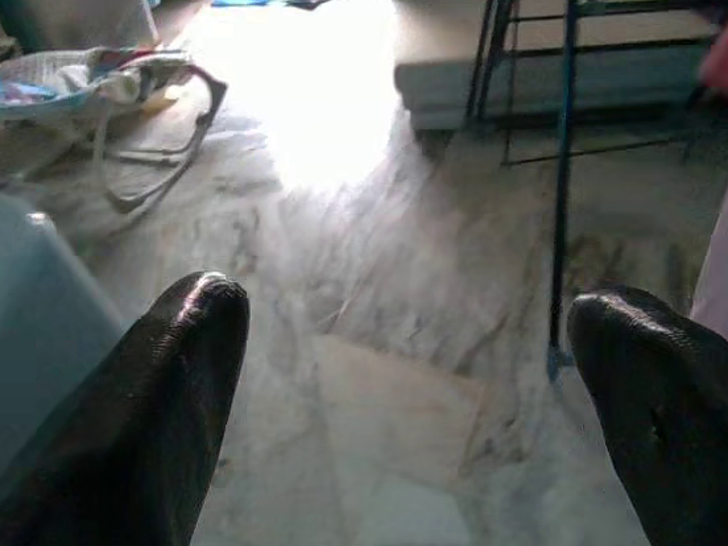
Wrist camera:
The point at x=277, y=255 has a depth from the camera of 1101 millimetres.
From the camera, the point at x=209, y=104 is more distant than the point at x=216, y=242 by 388 millimetres.
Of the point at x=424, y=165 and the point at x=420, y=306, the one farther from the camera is the point at x=424, y=165.
